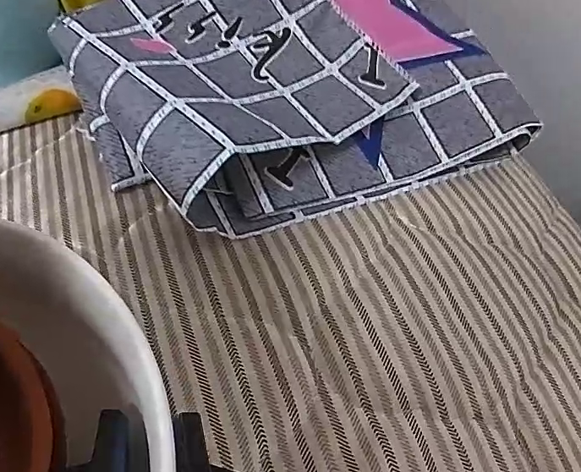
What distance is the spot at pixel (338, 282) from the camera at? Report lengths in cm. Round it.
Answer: 25 centimetres.
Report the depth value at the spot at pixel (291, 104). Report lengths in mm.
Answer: 293 millimetres.
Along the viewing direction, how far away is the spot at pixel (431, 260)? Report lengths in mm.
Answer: 269 millimetres.
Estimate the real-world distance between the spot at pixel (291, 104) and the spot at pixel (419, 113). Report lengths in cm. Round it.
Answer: 8 centimetres.
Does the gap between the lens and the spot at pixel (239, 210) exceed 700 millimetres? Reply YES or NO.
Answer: NO.
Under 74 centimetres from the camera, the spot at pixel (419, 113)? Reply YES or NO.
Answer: YES.
